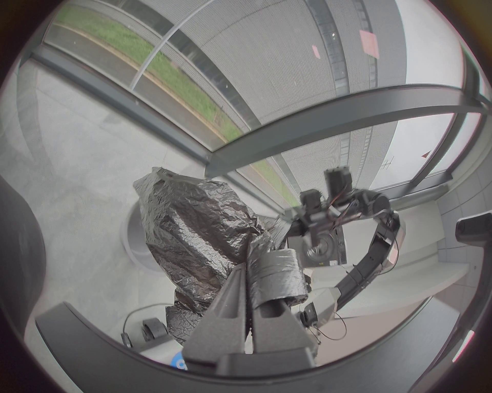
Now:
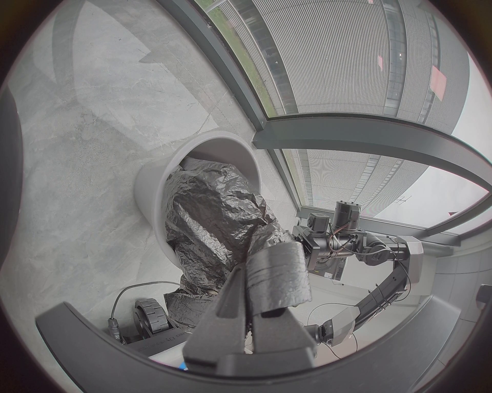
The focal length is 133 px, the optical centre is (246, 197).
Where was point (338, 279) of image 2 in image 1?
[345, 262]
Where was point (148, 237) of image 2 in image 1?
[139, 270]
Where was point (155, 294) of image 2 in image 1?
[156, 314]
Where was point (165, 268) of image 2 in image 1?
[159, 292]
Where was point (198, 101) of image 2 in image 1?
[148, 163]
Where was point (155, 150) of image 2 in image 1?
[128, 209]
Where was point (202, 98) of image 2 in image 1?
[151, 160]
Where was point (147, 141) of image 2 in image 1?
[121, 204]
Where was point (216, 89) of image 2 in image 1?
[159, 148]
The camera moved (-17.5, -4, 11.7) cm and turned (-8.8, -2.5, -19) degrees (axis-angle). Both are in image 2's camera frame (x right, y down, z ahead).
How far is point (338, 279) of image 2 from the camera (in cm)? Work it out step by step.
In image 1: (345, 262)
Lens distortion: too large to triangulate
Depth ≈ 124.6 cm
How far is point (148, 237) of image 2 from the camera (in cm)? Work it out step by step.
In image 1: (139, 270)
Lens distortion: too large to triangulate
Depth ≈ 31.3 cm
